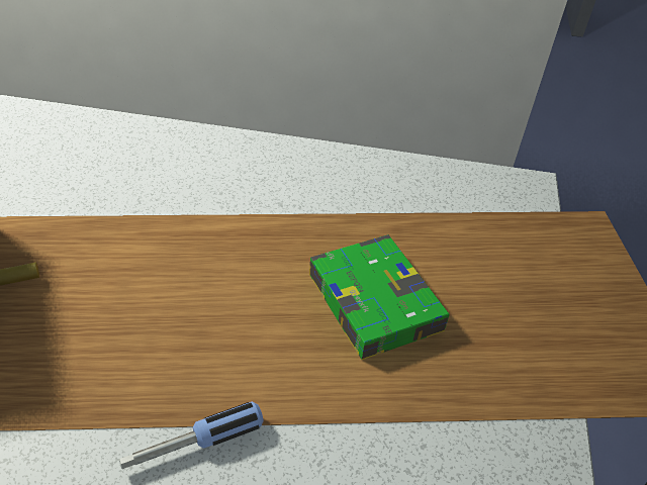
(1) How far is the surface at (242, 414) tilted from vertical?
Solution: Approx. 82°
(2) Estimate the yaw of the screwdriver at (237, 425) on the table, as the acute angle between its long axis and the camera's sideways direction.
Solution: Approx. 26°
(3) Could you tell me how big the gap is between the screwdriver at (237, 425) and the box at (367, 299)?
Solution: Approx. 10.1 cm
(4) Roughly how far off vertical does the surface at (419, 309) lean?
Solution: Approx. 90°
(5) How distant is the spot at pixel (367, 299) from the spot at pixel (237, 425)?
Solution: Approx. 16.1 cm
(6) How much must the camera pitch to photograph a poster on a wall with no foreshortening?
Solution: Approx. 44°
